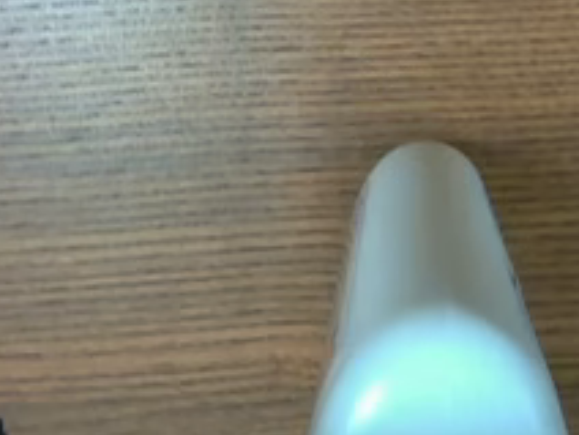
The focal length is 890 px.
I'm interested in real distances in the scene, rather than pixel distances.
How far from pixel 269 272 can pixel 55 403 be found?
5.7 centimetres

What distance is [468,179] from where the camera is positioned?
0.155m

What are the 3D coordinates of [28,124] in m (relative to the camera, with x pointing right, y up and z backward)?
(-0.053, 0.020, -0.194)

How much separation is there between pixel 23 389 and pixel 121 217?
0.153 feet

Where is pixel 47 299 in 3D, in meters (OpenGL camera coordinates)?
(-0.051, -0.017, -0.205)

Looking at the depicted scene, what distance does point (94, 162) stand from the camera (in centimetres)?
19.4

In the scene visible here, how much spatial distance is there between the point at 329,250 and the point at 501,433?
0.104 meters

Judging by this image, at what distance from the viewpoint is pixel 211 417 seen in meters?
0.206

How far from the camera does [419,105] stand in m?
0.179

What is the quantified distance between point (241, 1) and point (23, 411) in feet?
0.342

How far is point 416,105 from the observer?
0.588 feet

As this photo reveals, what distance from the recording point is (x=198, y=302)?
0.654 feet

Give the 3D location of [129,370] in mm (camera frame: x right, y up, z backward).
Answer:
(-34, -33, -206)

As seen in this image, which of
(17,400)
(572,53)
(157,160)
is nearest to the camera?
(572,53)

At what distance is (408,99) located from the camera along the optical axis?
0.179m

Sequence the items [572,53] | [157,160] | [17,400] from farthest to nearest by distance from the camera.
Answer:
[17,400] > [157,160] > [572,53]

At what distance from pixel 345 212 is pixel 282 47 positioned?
0.036 meters

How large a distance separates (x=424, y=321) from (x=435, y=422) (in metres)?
0.010

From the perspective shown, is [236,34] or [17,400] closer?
[236,34]

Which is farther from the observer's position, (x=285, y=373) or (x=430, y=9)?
(x=285, y=373)

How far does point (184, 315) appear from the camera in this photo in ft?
0.658

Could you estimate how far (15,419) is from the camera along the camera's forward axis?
0.702ft

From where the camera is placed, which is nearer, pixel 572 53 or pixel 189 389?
pixel 572 53
